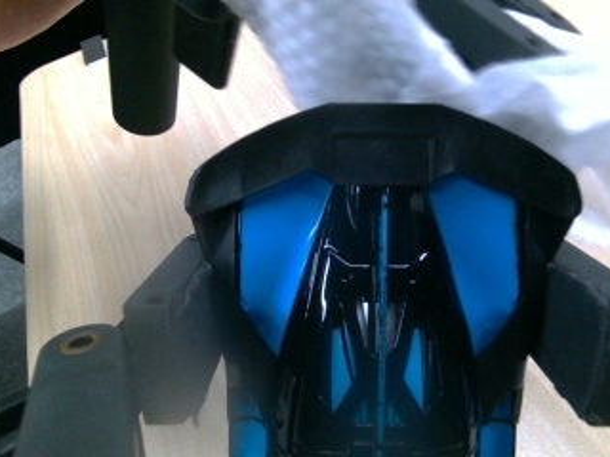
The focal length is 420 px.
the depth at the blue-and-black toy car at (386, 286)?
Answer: Roughly 0.074 m from the viewpoint.
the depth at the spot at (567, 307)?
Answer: Roughly 0.070 m from the viewpoint.
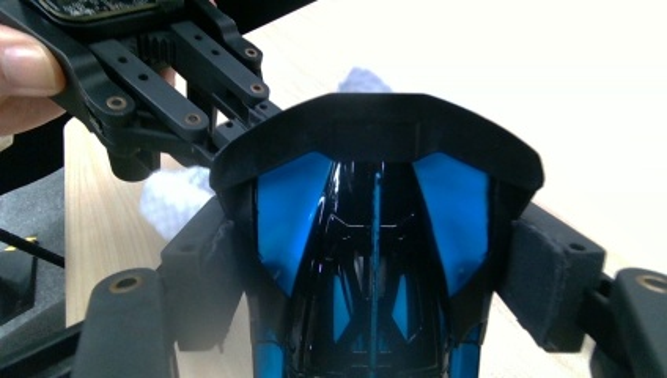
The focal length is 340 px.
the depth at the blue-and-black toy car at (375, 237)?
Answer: Roughly 0.075 m from the viewpoint.
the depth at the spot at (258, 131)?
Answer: Roughly 0.067 m from the viewpoint.
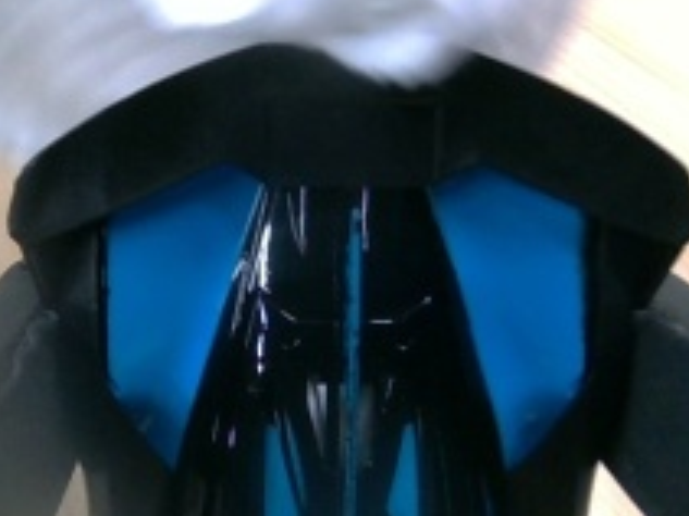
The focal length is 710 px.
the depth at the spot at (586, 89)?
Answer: Roughly 0.255 m from the viewpoint.
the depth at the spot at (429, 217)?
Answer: Roughly 0.073 m from the viewpoint.
